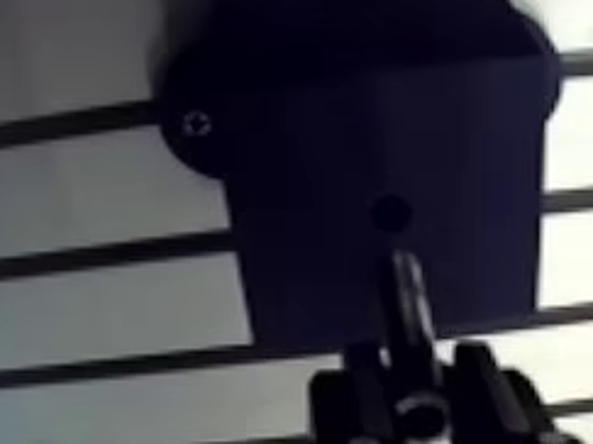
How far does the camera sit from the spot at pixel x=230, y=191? ~21.2 cm
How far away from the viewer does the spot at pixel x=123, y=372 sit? ~33.8 cm
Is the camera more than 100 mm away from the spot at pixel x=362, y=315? yes
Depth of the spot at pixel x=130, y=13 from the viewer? ~25.8 cm
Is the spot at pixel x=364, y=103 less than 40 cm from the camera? yes
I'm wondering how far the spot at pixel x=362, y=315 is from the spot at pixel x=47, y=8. ~12.3 cm
